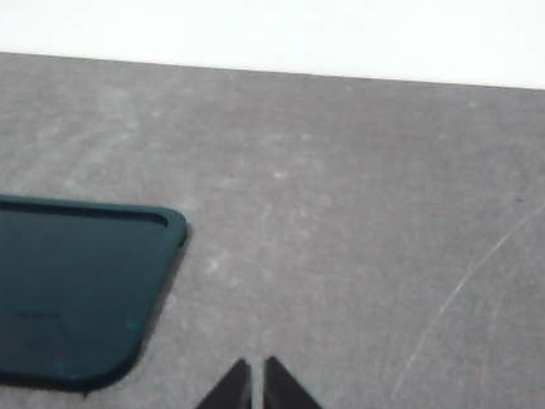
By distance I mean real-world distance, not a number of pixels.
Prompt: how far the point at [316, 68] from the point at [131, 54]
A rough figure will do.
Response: ~23 centimetres

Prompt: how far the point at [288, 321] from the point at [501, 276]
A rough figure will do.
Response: ~14 centimetres

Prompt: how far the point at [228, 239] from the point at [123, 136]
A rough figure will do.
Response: ~20 centimetres

